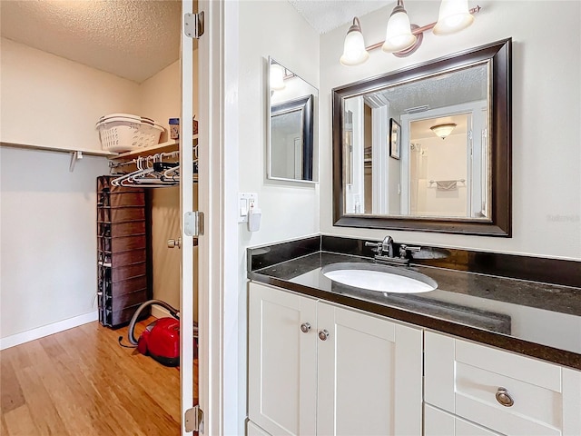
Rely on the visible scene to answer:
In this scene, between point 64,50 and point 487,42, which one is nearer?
point 487,42

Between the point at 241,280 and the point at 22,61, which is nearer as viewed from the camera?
the point at 241,280

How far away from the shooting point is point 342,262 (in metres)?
1.44

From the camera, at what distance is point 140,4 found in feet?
5.78

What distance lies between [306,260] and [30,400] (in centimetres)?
183

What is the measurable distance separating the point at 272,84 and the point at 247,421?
156 centimetres

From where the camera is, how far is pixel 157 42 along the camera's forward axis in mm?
2176

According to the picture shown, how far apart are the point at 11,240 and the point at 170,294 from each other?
1.29 meters

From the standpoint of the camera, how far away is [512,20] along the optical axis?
1.15 meters

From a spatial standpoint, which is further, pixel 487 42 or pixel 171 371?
pixel 171 371

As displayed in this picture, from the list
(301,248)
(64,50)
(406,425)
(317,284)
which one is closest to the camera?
(406,425)

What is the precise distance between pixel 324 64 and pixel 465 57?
29.2 inches

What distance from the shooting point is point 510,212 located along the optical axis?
1.17 meters

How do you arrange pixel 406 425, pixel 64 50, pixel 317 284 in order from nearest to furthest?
pixel 406 425, pixel 317 284, pixel 64 50

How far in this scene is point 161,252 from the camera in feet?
9.01

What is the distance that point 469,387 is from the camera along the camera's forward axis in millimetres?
741

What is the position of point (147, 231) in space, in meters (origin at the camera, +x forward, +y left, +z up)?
(2.86, 1.45, -0.13)

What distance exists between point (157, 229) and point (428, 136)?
2.49 metres

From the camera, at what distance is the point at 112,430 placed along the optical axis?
57.2 inches

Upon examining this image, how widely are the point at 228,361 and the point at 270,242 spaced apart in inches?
21.3

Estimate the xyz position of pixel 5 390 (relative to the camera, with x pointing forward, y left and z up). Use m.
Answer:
(1.75, 1.76, -1.07)

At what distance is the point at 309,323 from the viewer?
41.7 inches

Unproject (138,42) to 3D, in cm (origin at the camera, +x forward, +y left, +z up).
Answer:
(217, 117, 135)
